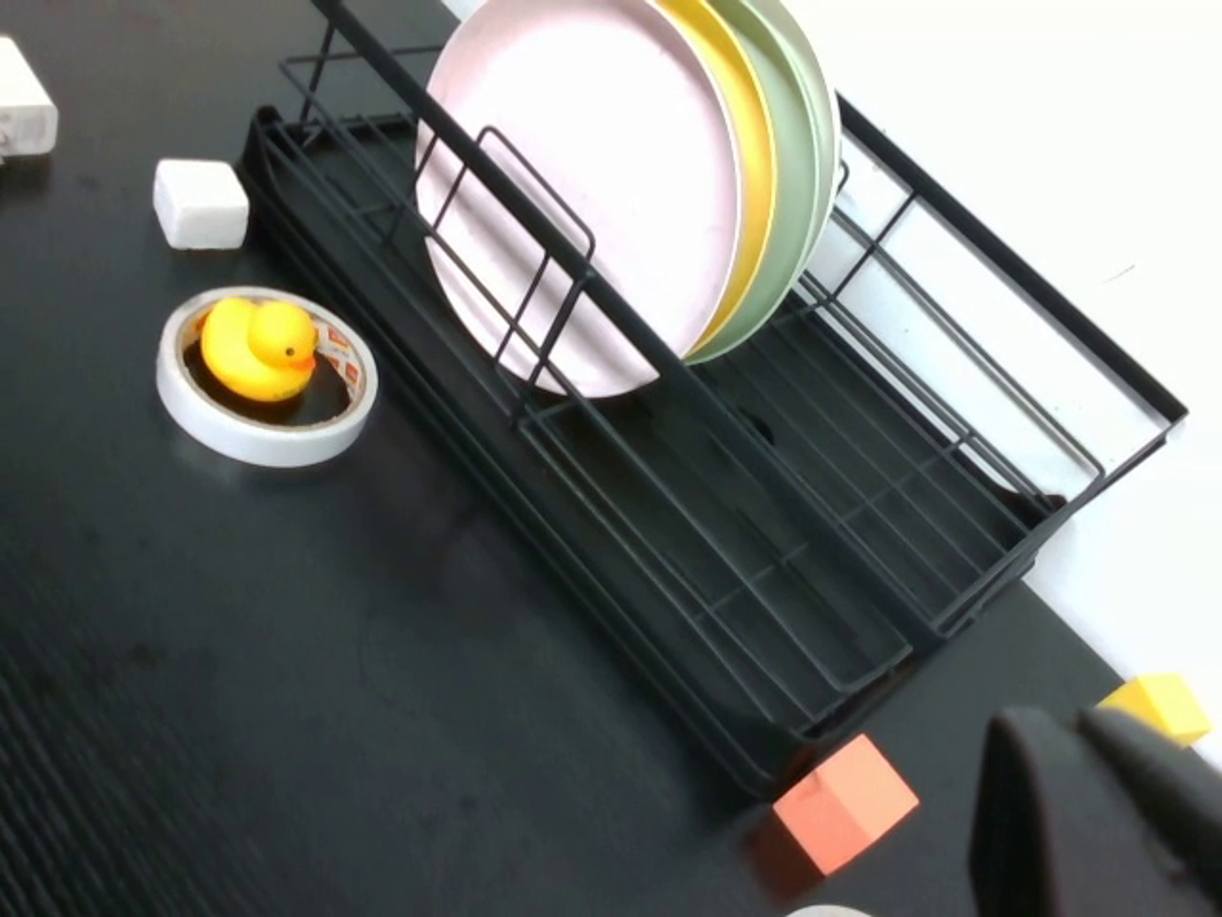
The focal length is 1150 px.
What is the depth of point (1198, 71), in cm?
57.2
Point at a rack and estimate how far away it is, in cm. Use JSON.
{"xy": [816, 463], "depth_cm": 65.1}
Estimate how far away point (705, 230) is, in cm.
52.6
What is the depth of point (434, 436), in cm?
54.9
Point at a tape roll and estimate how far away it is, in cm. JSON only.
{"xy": [239, 438], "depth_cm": 48.3}
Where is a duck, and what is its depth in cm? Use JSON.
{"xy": [256, 344], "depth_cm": 50.1}
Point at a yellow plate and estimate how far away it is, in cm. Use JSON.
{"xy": [739, 104], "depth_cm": 49.7}
